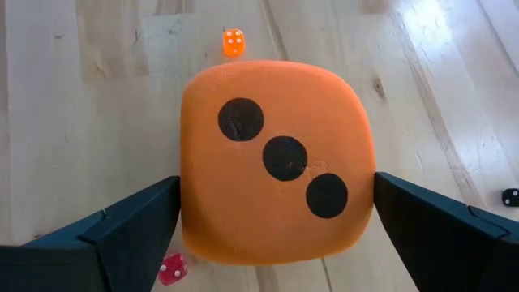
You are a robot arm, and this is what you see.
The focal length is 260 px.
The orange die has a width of 78 millimetres.
